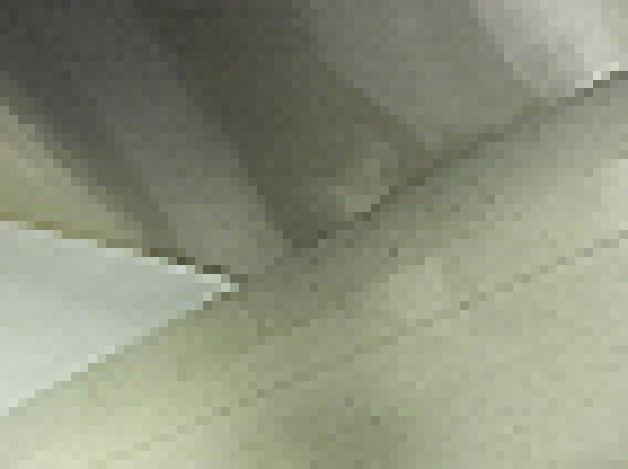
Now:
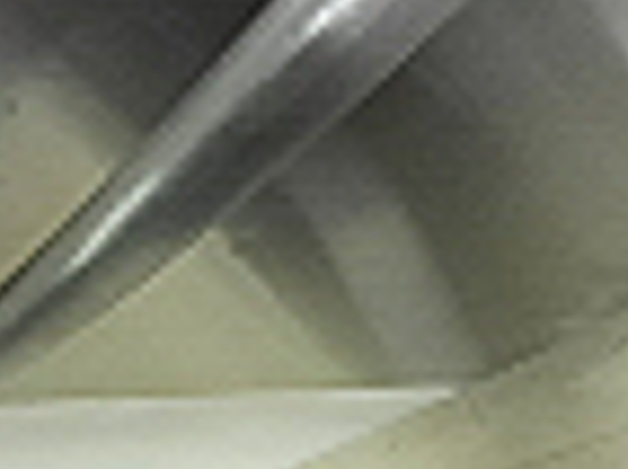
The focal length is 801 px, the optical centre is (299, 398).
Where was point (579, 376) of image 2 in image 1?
[355, 281]
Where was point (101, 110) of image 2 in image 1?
out of view
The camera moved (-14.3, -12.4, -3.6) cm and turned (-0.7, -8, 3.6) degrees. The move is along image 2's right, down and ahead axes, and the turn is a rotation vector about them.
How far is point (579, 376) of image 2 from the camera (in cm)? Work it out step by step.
Same point in image 1: (355, 281)
Lens distortion: small
Without the rotation = (355, 281) rotated by (0.7, 8, -3.6) degrees = (461, 262)
Parallax in x = 461 - 579 = -118 px
Pixels from centre = 461 - 299 = 162 px
Depth = (focal length × move right - pixels from centre × move ahead) / parallax = (801 × (-14.3) - 162 × (-3.6)) / (-118) = (-11454.3 - (-583.2)) / (-118) = -10871.1 / (-118) = 92.1 cm
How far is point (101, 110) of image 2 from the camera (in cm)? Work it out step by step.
Same point in image 1: out of view, so can't triangulate
Depth by eye ≈ 24.7 cm
